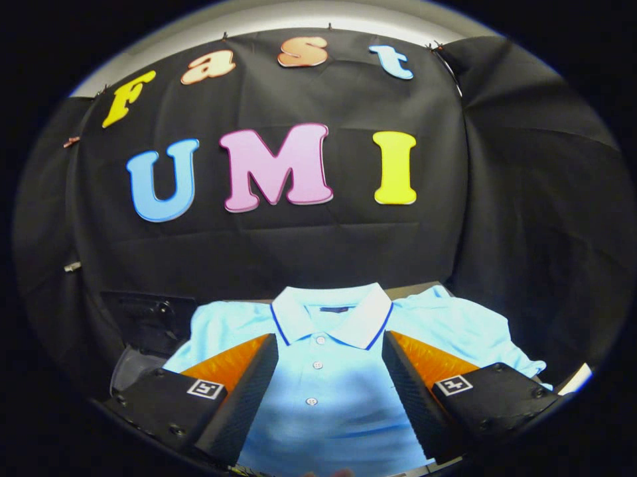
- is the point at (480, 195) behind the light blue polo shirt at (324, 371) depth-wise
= yes
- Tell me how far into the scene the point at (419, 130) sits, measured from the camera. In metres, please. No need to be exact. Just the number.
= 0.65
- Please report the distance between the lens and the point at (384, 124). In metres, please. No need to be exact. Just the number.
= 0.65
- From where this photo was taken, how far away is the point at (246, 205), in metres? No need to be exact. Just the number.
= 0.69
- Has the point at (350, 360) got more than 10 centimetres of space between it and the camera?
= yes
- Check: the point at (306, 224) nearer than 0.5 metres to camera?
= no
